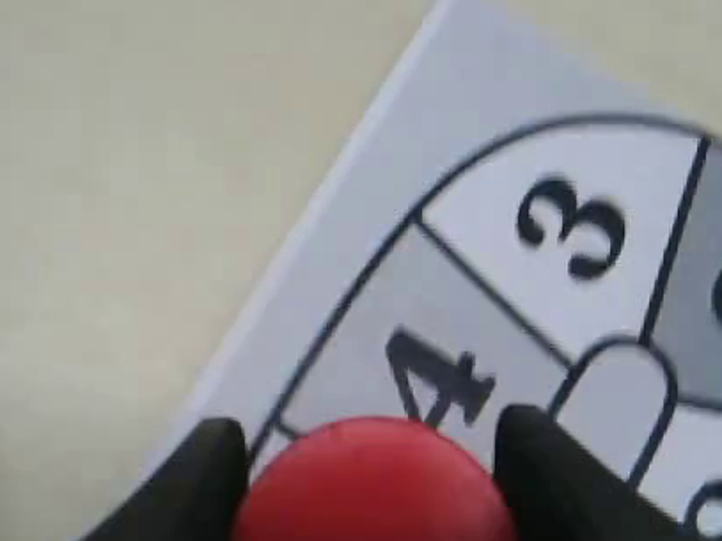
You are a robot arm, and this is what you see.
the point at (517, 297) distance from viewpoint:
18.5 cm.
camera range to the point at (407, 380):
17.9 cm.
sensor-to-point at (669, 415) distance:
17.9 cm.
the point at (11, 440) depth from viewpoint:
17.4 cm.
the point at (628, 149) camera range:
19.5 cm.
the point at (577, 408) observed depth:
17.9 cm.
the point at (61, 265) depth estimate:
18.4 cm.
